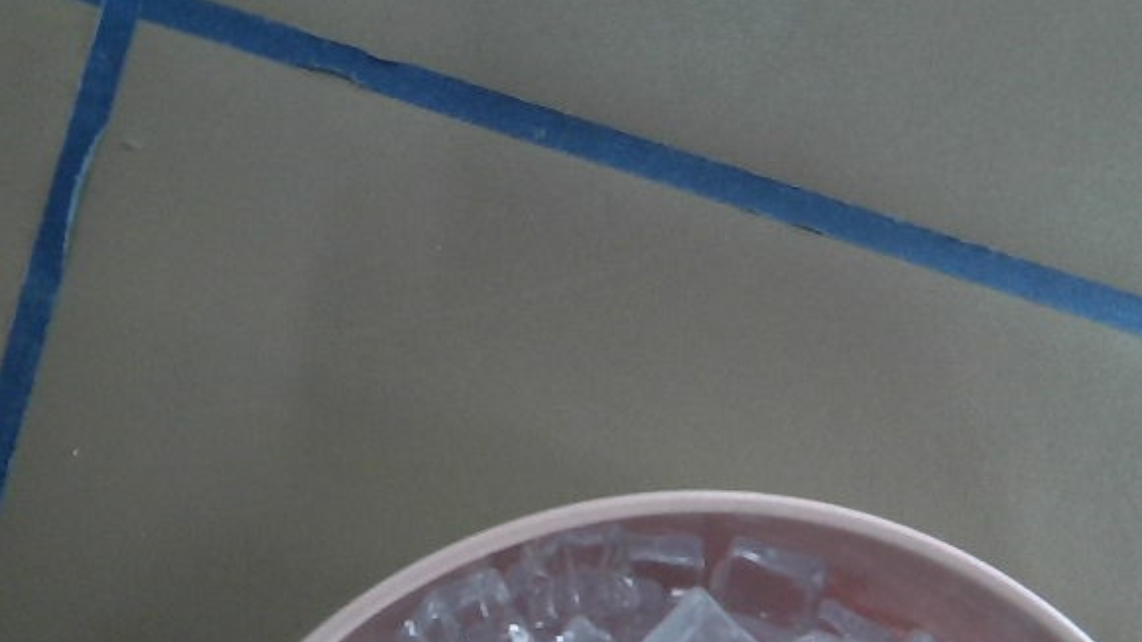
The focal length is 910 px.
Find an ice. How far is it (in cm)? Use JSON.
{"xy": [766, 581], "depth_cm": 21.2}
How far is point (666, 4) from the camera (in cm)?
24.3
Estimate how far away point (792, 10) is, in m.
0.244
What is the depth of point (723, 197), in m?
0.247
